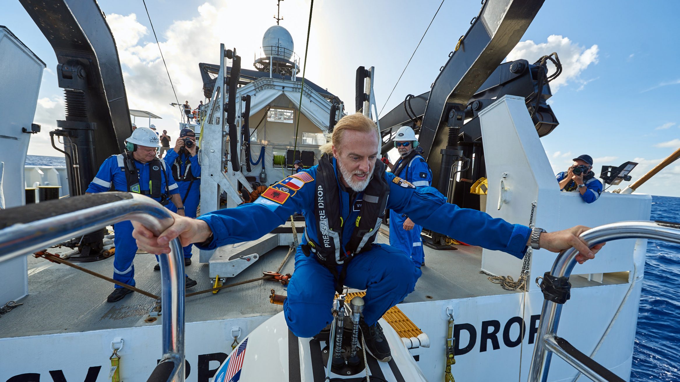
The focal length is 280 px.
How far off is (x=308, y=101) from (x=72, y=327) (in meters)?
5.67

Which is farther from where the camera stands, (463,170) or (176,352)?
(463,170)

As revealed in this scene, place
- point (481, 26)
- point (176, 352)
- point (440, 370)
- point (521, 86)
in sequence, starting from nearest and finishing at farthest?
point (176, 352)
point (440, 370)
point (481, 26)
point (521, 86)

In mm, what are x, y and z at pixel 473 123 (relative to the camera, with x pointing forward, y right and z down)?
(5121, 2420, -1217)

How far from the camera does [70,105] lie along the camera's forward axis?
3.08m

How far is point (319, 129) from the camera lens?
898 centimetres

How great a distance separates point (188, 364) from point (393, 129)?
689cm

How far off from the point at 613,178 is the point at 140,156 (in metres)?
5.35

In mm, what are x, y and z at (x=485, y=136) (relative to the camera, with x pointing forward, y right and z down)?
(3455, 1775, -672)

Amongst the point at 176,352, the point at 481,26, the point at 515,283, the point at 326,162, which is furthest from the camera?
the point at 481,26

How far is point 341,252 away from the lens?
160 centimetres

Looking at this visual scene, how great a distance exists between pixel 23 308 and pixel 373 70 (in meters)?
4.14

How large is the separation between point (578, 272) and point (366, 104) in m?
3.06

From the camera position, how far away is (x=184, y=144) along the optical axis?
3775 mm

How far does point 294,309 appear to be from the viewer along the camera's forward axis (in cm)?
137

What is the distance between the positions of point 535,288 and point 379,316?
2091 mm

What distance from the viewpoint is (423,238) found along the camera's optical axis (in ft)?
16.1

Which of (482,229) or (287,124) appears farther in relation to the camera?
(287,124)

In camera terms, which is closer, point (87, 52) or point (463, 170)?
point (87, 52)

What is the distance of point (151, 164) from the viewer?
2877mm

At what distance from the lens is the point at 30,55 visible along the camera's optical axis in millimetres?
2453

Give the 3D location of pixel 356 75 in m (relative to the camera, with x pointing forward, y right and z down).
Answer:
(3.87, 0.23, -1.58)

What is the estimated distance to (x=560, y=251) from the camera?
1204 millimetres
